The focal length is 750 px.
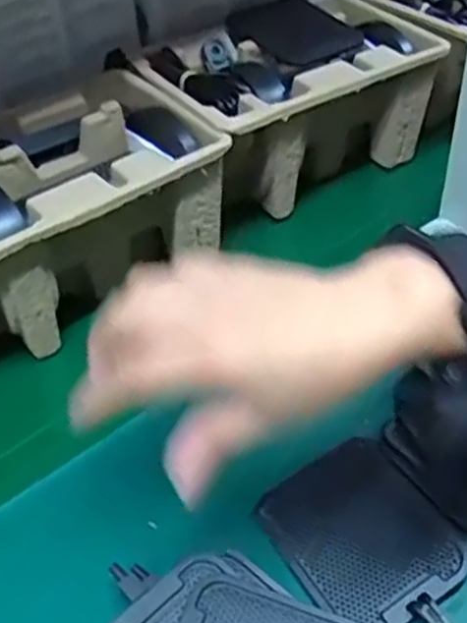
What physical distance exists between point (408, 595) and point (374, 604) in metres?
0.018

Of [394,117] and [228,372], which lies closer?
[228,372]

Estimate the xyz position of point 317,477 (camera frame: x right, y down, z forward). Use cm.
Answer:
(4.7, 9.3, 41.8)

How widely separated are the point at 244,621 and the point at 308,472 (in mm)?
98

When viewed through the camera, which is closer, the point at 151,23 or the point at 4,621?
the point at 4,621

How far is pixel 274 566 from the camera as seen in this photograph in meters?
0.386

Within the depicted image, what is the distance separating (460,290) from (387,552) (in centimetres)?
15.6

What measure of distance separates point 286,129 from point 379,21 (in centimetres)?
16.2

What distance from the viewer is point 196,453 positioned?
0.333 m

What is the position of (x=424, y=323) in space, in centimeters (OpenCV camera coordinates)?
(7.9, 0.5, 30.9)

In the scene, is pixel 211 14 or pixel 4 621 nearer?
pixel 4 621

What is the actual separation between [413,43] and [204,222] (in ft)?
0.802

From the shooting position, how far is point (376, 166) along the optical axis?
2.196 ft

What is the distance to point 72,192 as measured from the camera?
0.474m

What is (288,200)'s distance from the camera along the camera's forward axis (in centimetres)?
59.9

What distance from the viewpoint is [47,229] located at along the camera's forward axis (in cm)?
45.0

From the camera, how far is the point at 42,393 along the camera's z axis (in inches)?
20.59

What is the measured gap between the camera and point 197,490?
33.2 centimetres

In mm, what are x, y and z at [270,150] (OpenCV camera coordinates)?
(28, -120, 560)

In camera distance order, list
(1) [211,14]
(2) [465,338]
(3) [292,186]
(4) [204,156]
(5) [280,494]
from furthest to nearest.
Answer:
1. (1) [211,14]
2. (3) [292,186]
3. (4) [204,156]
4. (5) [280,494]
5. (2) [465,338]

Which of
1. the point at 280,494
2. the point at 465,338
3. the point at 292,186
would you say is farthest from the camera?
the point at 292,186

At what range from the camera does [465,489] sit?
393mm

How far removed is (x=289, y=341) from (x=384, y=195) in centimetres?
37.4
